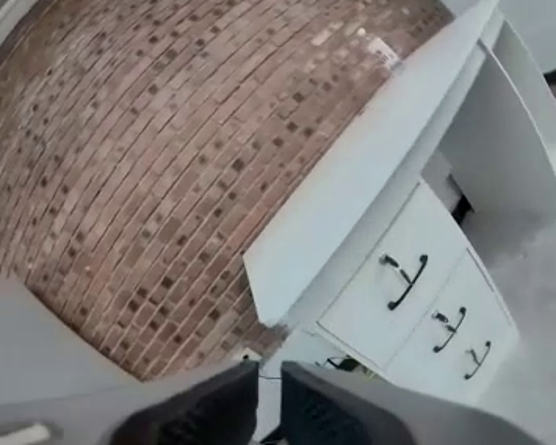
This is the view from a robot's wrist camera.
<question>Along the viewing direction, how far away is the top handle at (412, 284)? (Unit: cm)</question>
<answer>38.4</answer>
<question>Checking: how far is the point at (299, 91) from my camera right now? (Unit: cm)</question>
<answer>95.1</answer>
<question>Between the point at (332, 282) and the point at (162, 138), which is further from where the shot was taken?</question>
<answer>point at (162, 138)</answer>
<question>Along the viewing direction, how far away is the point at (397, 224)? (Unit: cm)</question>
<answer>38.5</answer>
<question>What distance is the point at (425, 265) from the camera at? (Unit: cm)</question>
<answer>39.7</answer>
<question>Is the point at (398, 328) or is the point at (119, 168) the farther one from the camera?</question>
<answer>point at (119, 168)</answer>
